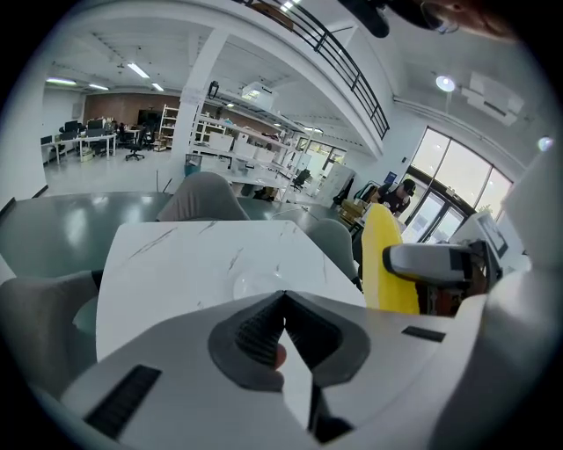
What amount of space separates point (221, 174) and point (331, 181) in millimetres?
4026

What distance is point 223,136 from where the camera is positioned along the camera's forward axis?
164.4 cm

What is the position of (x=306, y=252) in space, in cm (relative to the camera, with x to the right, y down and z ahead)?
(9.4, 10.1, 51.2)

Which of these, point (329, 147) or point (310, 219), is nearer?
point (310, 219)

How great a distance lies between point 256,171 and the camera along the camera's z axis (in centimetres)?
234.2

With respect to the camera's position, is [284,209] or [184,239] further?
[284,209]

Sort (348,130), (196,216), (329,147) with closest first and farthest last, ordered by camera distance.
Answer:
(196,216) < (348,130) < (329,147)

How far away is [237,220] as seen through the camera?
75.4 centimetres

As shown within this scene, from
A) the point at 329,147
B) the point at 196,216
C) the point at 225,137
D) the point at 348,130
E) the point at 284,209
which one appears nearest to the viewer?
the point at 196,216

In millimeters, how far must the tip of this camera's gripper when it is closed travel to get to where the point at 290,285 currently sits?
266

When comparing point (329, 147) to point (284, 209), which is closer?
point (284, 209)

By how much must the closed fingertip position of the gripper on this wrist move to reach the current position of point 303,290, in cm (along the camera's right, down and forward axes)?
(5.3, 12.8, 24.6)

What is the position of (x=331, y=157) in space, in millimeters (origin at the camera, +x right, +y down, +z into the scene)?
(2071, -2958, 5122)

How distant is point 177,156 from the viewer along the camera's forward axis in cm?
136.4

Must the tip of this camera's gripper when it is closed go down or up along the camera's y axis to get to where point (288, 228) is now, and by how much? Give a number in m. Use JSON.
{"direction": "up", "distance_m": 0.044}

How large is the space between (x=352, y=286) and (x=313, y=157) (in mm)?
6363

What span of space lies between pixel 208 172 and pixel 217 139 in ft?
4.874

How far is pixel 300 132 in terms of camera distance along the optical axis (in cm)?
233.5

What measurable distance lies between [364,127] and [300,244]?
12.542 feet

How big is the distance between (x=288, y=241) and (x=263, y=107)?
7.023 feet

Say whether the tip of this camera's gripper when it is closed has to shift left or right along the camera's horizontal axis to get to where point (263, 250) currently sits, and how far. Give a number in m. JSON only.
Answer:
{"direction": "left", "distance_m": 0.070}

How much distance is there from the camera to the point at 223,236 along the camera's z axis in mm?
402

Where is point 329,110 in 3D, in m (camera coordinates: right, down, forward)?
(1.228, -3.068, 2.725)

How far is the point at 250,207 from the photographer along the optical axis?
2.317m

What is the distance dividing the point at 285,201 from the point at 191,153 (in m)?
2.361

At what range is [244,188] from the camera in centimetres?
263.8

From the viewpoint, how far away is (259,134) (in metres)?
1.830
